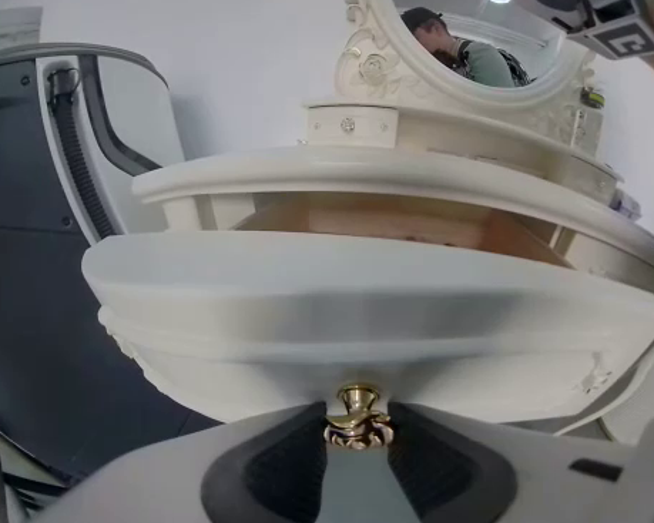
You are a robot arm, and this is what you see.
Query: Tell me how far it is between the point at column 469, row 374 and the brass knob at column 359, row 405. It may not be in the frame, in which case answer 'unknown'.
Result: 5.3 cm
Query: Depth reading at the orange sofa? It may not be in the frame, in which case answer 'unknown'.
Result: unknown
